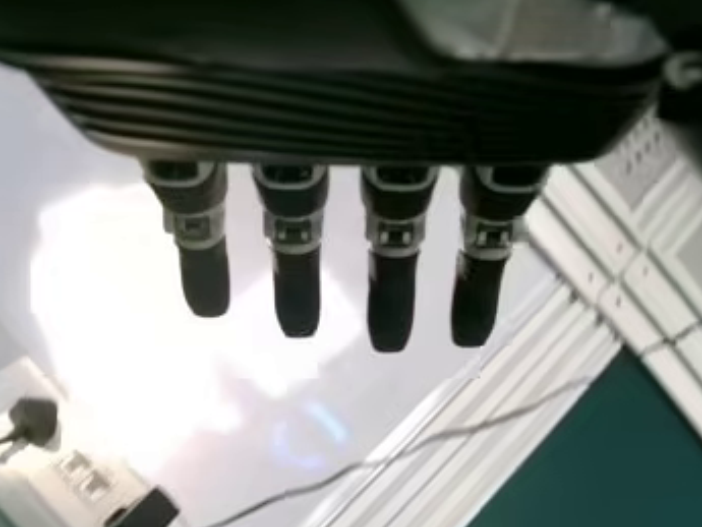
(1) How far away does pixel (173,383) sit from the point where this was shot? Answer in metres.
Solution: 0.608 m
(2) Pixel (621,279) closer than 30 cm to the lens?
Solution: No
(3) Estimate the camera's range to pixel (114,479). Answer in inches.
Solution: 21.1 in
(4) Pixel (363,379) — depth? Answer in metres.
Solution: 0.660 m
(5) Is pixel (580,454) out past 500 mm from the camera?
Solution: Yes
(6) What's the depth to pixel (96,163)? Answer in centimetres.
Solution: 63.4 cm
